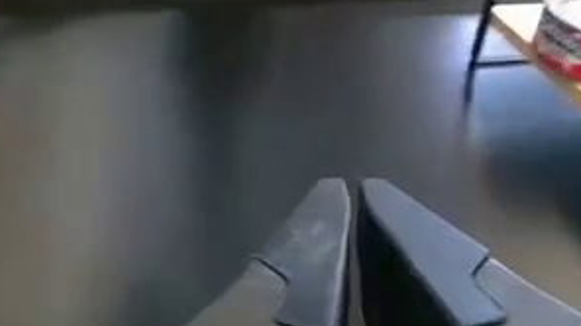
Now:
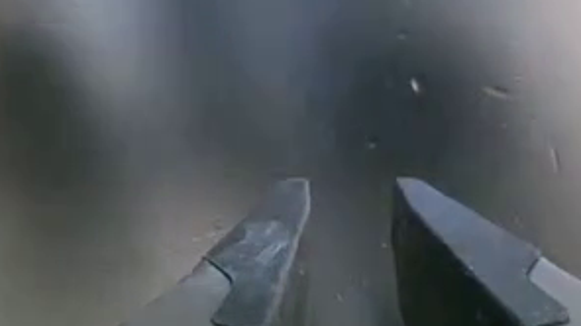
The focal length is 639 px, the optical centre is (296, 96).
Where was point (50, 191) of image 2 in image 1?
out of view
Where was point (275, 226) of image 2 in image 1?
on the gripper
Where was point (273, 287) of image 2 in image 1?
on the gripper
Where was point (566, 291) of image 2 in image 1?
on the gripper
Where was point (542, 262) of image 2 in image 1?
on the gripper
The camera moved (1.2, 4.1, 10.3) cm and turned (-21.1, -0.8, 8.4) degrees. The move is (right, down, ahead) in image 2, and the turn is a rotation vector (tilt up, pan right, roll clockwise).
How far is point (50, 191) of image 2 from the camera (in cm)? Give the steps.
Same point in image 1: out of view, so can't triangulate
Depth ≈ 13.5 cm
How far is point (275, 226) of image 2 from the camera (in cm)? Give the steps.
Same point in image 1: it moves with the camera, so can't triangulate
Depth ≈ 8.3 cm
